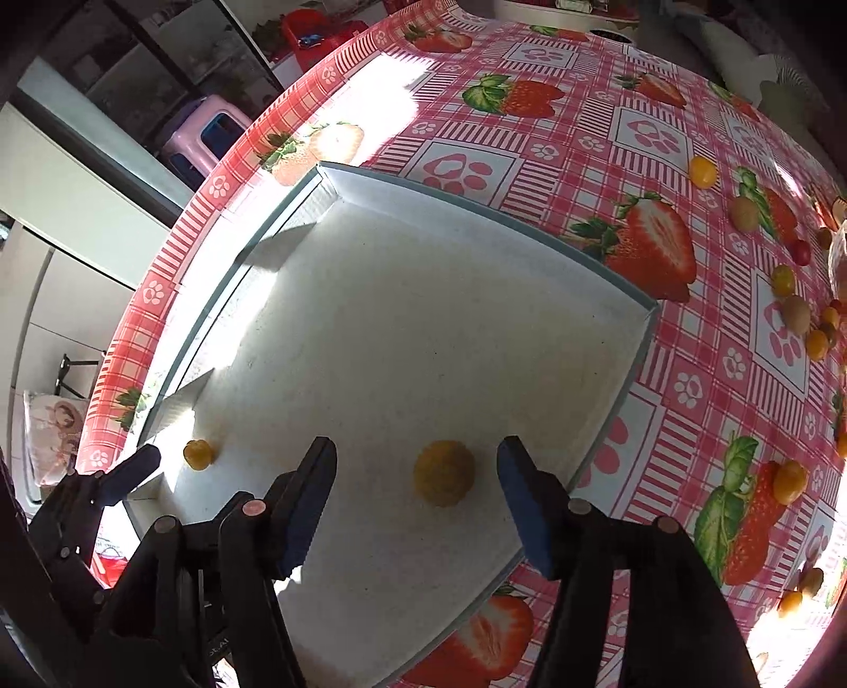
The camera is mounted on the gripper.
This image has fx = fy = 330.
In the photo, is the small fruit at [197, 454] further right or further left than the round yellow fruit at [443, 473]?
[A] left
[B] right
[A]
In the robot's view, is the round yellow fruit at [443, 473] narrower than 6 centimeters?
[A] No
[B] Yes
[B]
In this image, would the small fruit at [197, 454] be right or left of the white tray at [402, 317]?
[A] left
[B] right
[A]
